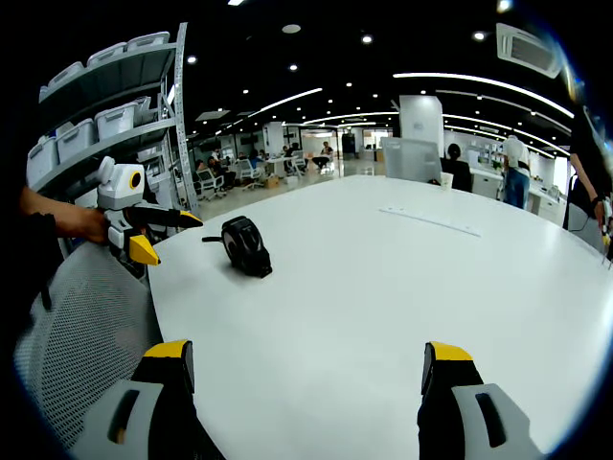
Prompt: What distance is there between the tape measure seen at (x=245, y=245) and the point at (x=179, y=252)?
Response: 254 millimetres

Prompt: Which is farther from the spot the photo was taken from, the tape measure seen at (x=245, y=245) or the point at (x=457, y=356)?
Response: the tape measure seen at (x=245, y=245)

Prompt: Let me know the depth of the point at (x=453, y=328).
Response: 178 millimetres

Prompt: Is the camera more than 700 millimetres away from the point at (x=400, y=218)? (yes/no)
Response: no

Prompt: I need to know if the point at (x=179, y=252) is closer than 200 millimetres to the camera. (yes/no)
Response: no

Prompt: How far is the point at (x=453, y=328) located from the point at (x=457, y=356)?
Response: 154 millimetres

